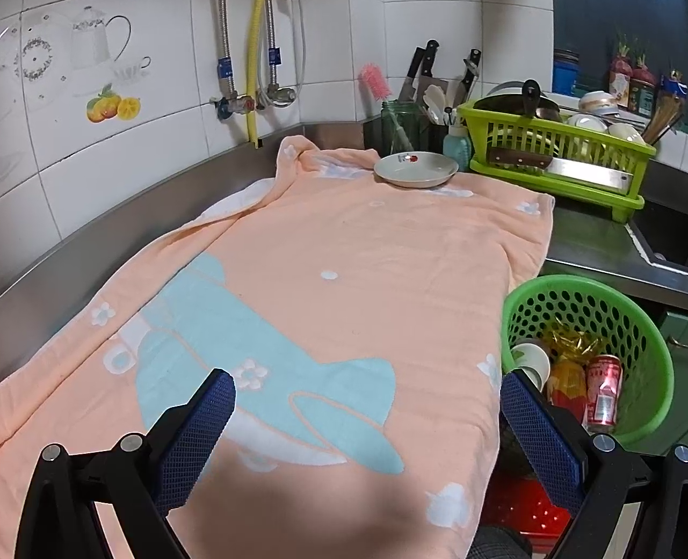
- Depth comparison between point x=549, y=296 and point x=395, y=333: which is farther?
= point x=549, y=296
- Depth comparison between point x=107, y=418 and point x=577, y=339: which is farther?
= point x=577, y=339
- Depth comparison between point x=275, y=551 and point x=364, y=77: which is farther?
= point x=364, y=77
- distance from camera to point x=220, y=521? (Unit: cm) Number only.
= 18.1
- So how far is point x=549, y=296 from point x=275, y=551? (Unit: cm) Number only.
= 46.1
